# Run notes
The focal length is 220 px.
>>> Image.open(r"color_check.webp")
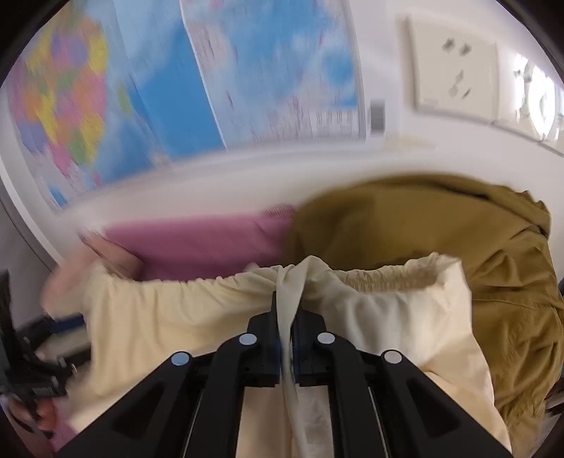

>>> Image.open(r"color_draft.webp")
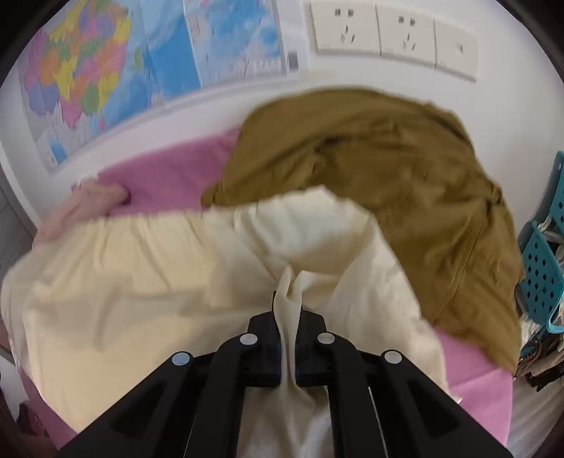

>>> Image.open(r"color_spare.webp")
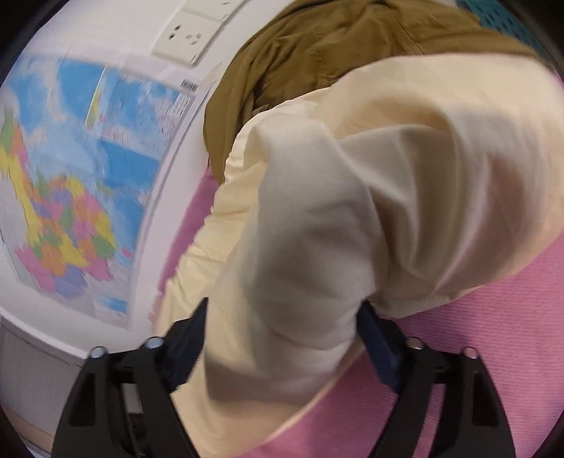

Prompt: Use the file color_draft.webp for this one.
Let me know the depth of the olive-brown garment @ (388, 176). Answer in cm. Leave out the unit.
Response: 17.5

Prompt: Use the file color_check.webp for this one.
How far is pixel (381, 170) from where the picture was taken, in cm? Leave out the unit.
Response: 17.6

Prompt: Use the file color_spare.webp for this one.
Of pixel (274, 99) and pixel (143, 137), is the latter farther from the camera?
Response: yes

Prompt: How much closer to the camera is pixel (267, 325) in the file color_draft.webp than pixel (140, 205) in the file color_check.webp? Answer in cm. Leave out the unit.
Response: 20.1

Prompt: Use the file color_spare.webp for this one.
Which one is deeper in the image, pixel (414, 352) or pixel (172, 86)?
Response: pixel (172, 86)

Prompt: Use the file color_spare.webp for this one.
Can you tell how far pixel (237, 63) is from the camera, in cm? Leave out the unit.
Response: 19.2

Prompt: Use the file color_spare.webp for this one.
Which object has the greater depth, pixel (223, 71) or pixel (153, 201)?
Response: pixel (153, 201)

